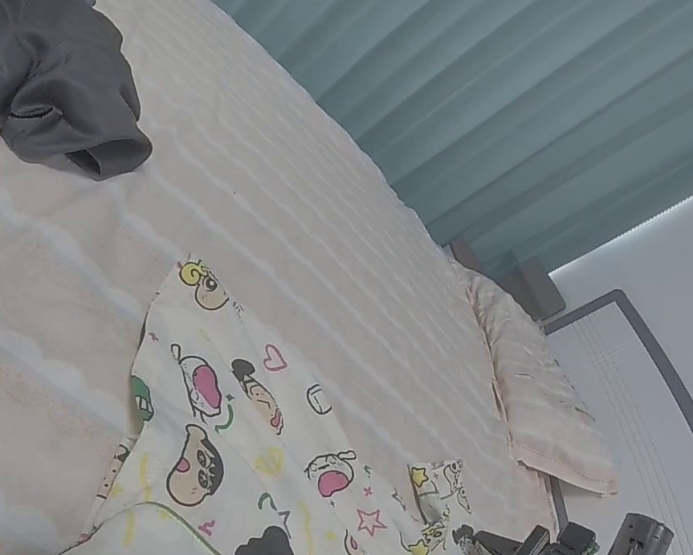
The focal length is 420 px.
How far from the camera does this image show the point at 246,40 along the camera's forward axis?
3.252 ft

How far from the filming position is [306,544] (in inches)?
9.58

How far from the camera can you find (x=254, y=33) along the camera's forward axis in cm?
131.6

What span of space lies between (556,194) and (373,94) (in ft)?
2.555

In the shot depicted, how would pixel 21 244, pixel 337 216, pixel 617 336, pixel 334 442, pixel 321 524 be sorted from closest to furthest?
pixel 21 244, pixel 321 524, pixel 334 442, pixel 337 216, pixel 617 336

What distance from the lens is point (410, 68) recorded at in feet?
4.490

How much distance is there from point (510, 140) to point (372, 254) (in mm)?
1035

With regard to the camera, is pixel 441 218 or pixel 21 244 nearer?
pixel 21 244

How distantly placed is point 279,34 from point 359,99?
33.5 cm

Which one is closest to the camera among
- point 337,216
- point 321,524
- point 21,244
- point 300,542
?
point 21,244

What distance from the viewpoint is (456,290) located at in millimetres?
1180

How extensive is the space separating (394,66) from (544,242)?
35.90 inches

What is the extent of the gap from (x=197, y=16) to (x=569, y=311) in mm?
1468

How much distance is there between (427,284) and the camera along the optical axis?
3.124 ft

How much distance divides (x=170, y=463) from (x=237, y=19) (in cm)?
148.1

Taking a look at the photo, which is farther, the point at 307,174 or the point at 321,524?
the point at 307,174

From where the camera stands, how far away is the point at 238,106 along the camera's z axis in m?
0.640

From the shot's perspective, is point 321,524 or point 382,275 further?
point 382,275

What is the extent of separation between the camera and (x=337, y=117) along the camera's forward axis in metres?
1.457

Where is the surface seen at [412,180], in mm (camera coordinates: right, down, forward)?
(243, -358, 1578)

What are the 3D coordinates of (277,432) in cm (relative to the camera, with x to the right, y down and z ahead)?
(-4.8, 11.1, 28.4)

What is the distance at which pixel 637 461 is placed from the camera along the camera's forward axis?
0.934m

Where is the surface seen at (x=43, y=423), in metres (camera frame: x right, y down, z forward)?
(-0.146, 0.065, 0.159)
